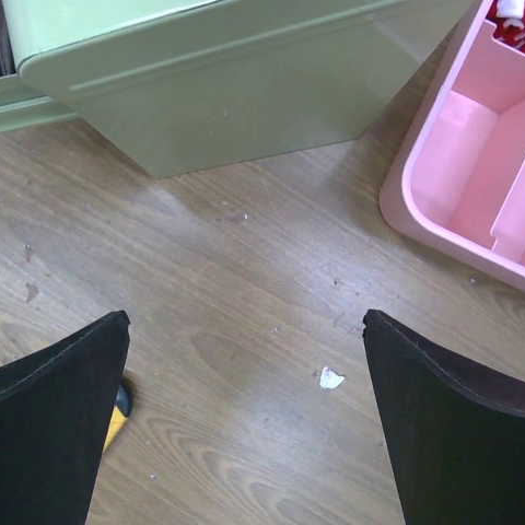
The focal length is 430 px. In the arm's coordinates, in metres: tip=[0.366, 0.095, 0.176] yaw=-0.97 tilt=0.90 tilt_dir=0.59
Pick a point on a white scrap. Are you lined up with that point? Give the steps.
White scrap: at (330, 380)
Where the gripper would land if lowered straight down: (251, 297)
Gap right in the image ≈ 0.057 m
Gap up in the image ≈ -0.060 m
Image right, in the arm's axes = (cos(yaw), sin(yaw)) = (cos(-0.97), sin(-0.97)) = (0.565, -0.825)
Image up, in the arm's axes = (-sin(yaw), cos(yaw)) = (0.825, 0.565)
Move = gap right · image right + gap up · image up = 0.057 · (0.565, -0.825) + (-0.060) · (0.825, 0.565) = (-0.017, -0.081) m
New position = tip + move = (0.366, 0.095) + (-0.017, -0.081) = (0.349, 0.014) m
Distance to move = √((-0.017)² + (-0.081)²) = 0.083 m
Lined up (within 0.02 m)? 0.083 ≥ 0.02, so no
